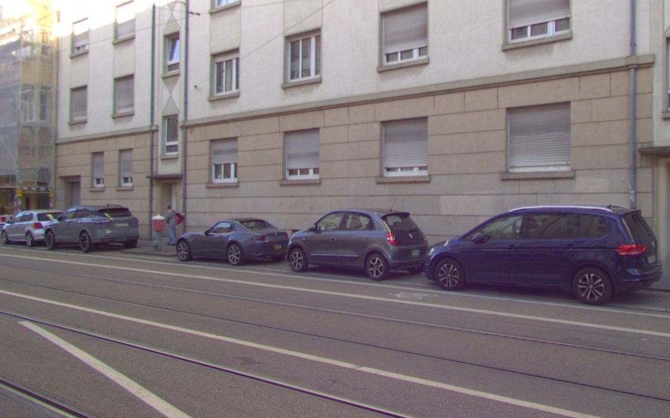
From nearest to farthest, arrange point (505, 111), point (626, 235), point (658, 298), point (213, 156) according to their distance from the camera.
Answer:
point (626, 235) < point (658, 298) < point (505, 111) < point (213, 156)

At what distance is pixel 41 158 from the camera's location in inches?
1312

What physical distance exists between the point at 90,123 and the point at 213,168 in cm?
952

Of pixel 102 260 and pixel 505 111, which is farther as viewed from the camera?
pixel 102 260

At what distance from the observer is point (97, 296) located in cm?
1069

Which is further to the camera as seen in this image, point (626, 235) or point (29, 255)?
point (29, 255)

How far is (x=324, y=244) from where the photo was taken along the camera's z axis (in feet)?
47.3

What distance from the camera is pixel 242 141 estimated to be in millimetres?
22323

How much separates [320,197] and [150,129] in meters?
10.1

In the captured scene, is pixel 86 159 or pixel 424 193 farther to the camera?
pixel 86 159

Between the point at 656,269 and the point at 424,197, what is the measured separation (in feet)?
25.2

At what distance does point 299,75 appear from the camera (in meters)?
22.3

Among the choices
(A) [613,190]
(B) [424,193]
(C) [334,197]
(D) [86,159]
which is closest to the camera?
(A) [613,190]

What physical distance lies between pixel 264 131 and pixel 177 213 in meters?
4.77

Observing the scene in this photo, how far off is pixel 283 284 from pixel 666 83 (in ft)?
30.4

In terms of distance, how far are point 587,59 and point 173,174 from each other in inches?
669

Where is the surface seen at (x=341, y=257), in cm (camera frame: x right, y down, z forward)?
(16, 107, 1404)

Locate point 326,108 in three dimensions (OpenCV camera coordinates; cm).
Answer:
(-25, -312, 1951)

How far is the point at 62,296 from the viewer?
10487 mm

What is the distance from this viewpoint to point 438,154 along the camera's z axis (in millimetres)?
16711

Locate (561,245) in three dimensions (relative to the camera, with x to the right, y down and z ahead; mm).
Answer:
(3914, 615, 10375)

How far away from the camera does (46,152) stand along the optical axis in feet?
106

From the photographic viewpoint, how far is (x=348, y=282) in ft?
44.0
